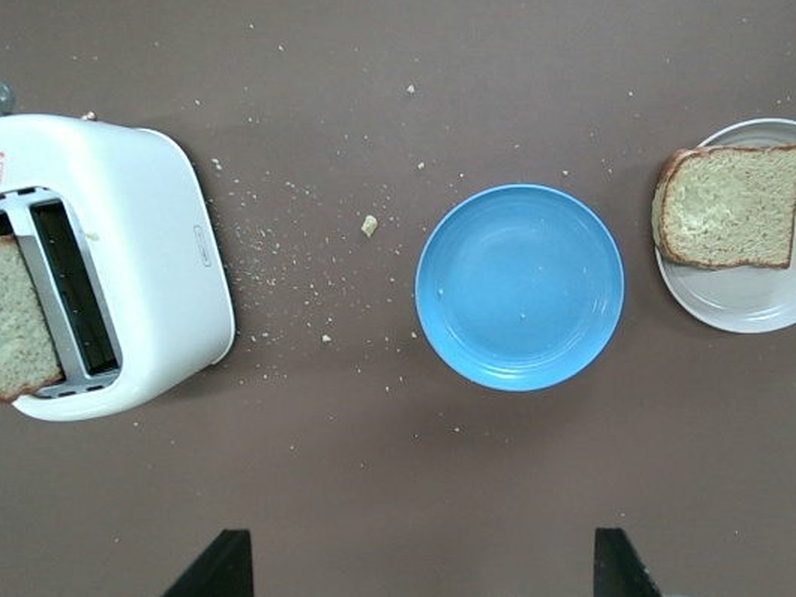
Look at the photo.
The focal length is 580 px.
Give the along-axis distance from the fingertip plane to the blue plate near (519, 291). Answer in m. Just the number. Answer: 0.411
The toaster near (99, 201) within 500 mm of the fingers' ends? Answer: Yes.
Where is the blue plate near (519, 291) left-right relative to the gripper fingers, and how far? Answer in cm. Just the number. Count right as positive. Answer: 6.5
